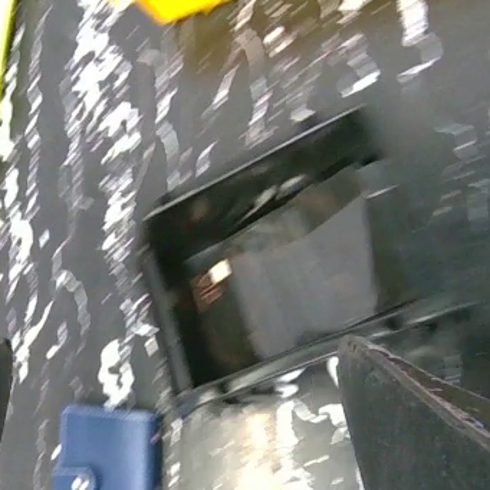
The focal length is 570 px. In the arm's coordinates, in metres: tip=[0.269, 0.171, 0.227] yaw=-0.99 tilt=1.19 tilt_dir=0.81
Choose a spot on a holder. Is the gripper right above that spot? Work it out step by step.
Holder: at (107, 489)
Going straight down, the gripper lands at: (362, 394)
Offset right in the image ≈ -0.171 m
Offset up in the image ≈ -0.058 m
Image right, in the arm's axes = (cos(yaw), sin(yaw)) = (cos(-0.99), sin(-0.99)) = (0.549, -0.836)
Image up, in the arm's axes = (-sin(yaw), cos(yaw)) = (0.836, 0.549)
Move = offset right * image right + offset up * image up = -0.171 * (0.549, -0.836) + (-0.058) * (0.836, 0.549) = (-0.142, 0.111) m
Target = tip + move = (0.269, 0.171) + (-0.142, 0.111) = (0.127, 0.282) m
Length of the move = sqrt((-0.142)^2 + 0.111^2) = 0.180 m
Lined up (within 0.02 m)? 0.180 >= 0.02, so no
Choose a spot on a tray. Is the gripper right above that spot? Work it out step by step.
Tray: at (165, 305)
Going straight down, the gripper lands at: (362, 394)
Offset right in the image ≈ -0.106 m
Offset up in the image ≈ 0.057 m
Image right, in the arm's axes = (cos(yaw), sin(yaw)) = (cos(-0.99), sin(-0.99)) = (0.549, -0.836)
Image up, in the arm's axes = (-sin(yaw), cos(yaw)) = (0.836, 0.549)
Move = offset right * image right + offset up * image up = -0.106 * (0.549, -0.836) + 0.057 * (0.836, 0.549) = (-0.011, 0.120) m
Target = tip + move = (0.269, 0.171) + (-0.011, 0.120) = (0.258, 0.291) m
Length of the move = sqrt((-0.011)^2 + 0.120^2) = 0.121 m
Lined up (within 0.02 m)? 0.121 >= 0.02, so no
